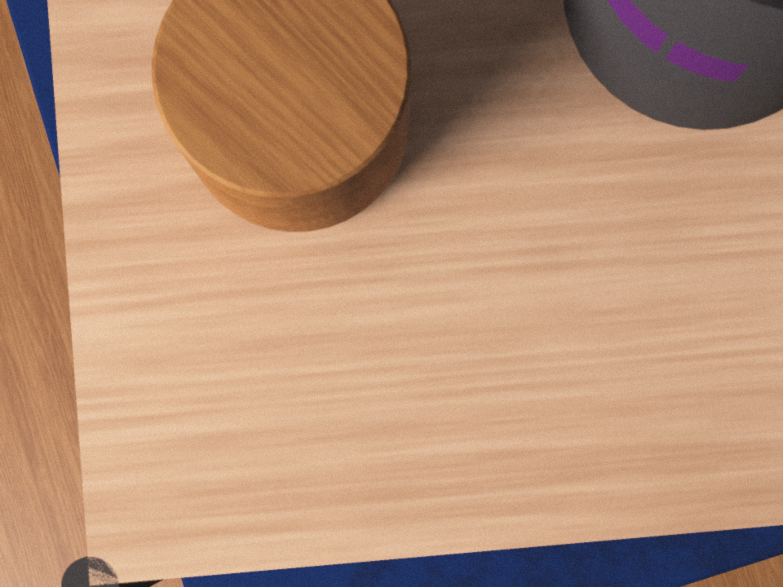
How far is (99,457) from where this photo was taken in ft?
1.39

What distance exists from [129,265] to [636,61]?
4.94 inches

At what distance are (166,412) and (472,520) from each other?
2.90 inches

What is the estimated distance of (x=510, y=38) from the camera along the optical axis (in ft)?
1.42

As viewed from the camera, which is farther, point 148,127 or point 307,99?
point 148,127

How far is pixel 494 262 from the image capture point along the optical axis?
1.404 feet

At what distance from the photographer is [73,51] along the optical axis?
0.43m

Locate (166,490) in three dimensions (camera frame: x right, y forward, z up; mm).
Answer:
(-51, 424, -45)

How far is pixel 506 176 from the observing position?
1.410 ft

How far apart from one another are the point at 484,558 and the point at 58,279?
2.820 feet

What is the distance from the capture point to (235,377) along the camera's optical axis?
426 mm

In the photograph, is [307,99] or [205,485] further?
[205,485]

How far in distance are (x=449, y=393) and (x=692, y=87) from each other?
0.299 ft

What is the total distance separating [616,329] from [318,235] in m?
0.07

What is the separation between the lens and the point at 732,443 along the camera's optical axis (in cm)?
42.4

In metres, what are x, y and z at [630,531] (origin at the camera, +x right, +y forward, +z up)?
(0.054, 0.423, -0.054)

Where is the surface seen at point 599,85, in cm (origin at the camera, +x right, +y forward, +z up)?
(4.8, 43.2, 4.8)

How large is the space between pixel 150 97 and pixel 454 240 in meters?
0.08

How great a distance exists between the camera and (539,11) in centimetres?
43.3

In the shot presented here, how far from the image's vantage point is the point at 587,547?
865 mm
